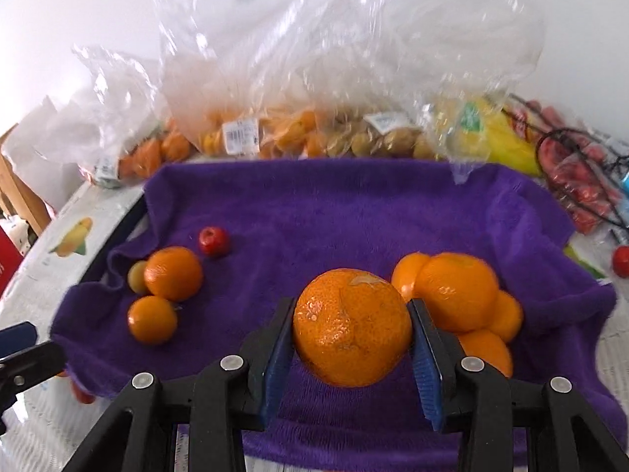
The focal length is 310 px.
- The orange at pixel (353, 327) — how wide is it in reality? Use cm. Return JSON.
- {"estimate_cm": 3.9}
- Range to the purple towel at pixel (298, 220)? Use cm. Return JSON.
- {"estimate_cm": 24.4}
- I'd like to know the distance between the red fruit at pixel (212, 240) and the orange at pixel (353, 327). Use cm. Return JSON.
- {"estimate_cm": 16.0}
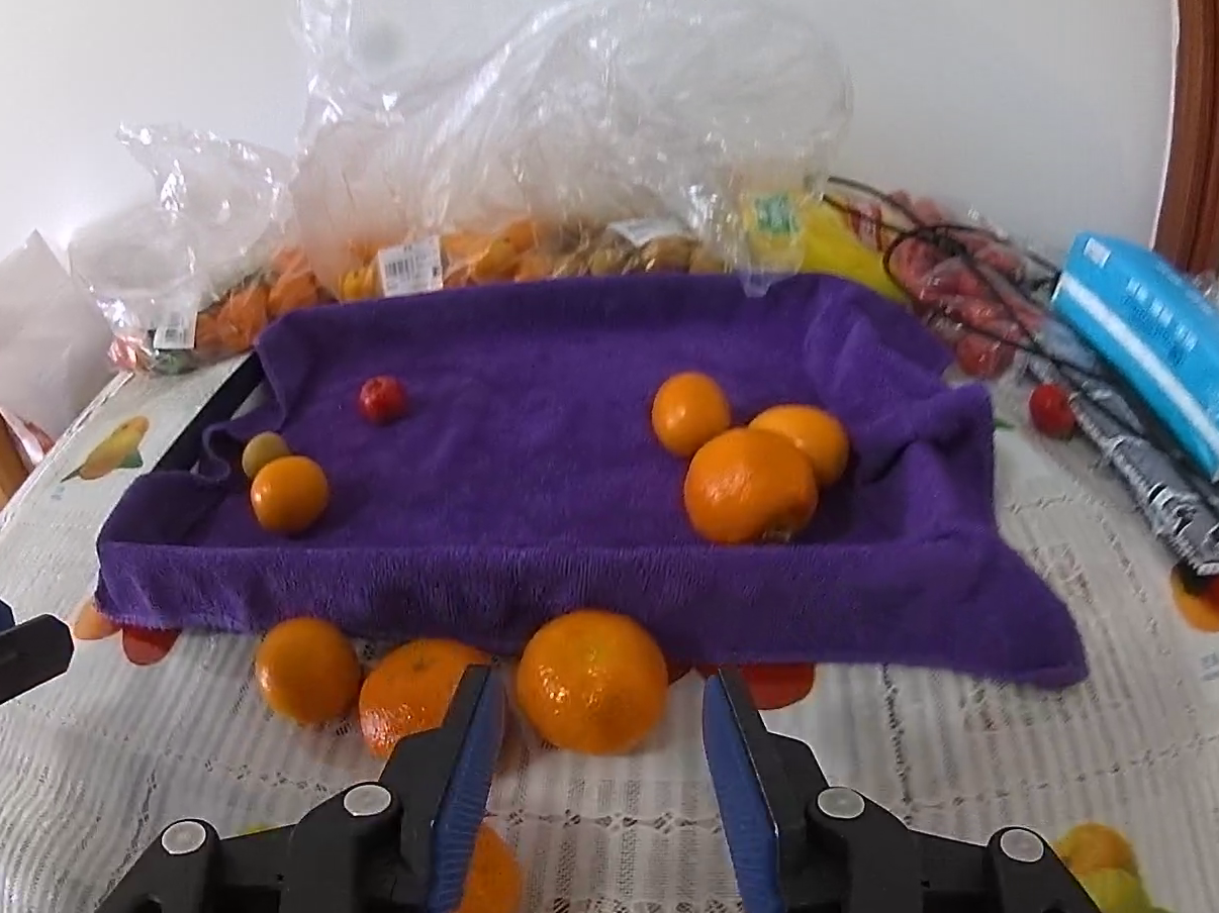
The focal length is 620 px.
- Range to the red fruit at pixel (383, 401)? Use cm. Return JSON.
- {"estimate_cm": 28.4}
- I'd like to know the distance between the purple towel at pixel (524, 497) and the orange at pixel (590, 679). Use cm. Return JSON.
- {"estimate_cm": 10.6}
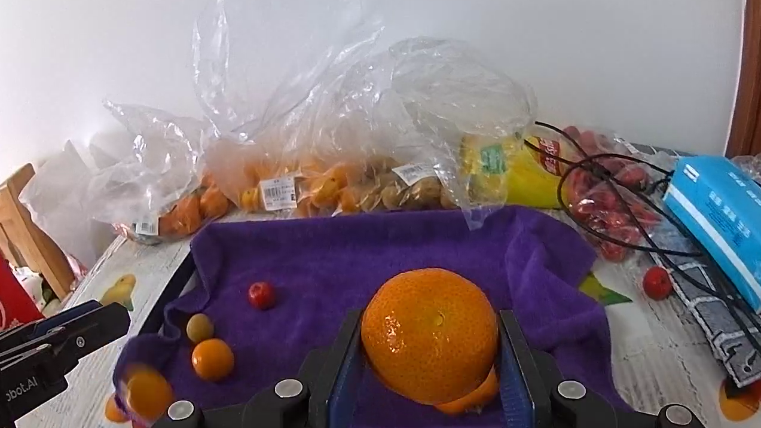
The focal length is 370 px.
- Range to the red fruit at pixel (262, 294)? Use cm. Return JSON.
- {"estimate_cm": 28.4}
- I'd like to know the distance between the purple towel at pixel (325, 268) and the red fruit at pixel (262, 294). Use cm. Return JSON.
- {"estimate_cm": 6.6}
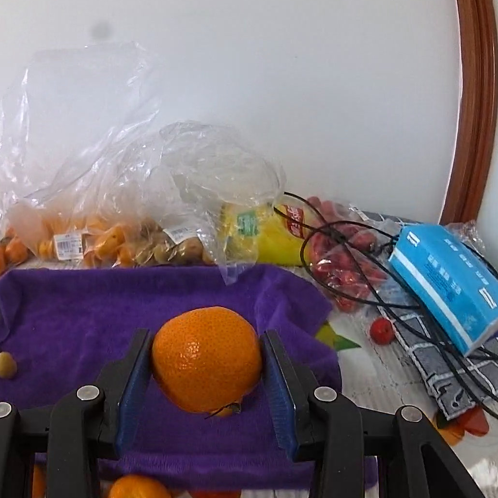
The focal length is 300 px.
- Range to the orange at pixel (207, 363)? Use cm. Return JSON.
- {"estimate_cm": 9.4}
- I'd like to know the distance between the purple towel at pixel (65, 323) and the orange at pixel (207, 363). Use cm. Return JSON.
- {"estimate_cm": 25.8}
